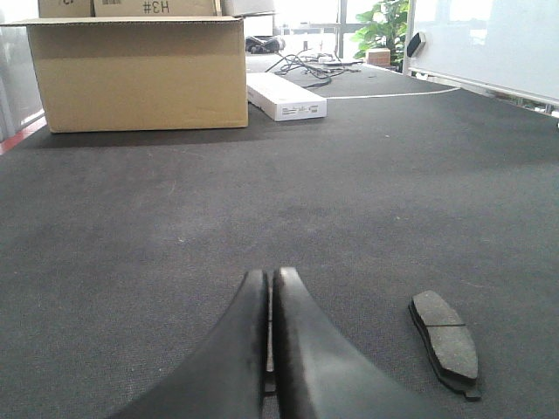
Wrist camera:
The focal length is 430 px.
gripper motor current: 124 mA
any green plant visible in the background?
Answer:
Yes, there's one.
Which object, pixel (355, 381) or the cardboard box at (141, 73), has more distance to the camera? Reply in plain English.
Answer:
Of pixel (355, 381) and the cardboard box at (141, 73), the one farther from the camera is the cardboard box at (141, 73).
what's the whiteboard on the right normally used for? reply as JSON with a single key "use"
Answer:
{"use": "writing and drawing with dry-erase markers"}
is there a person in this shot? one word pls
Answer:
No
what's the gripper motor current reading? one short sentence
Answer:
The gripper motor current is 124 mA.
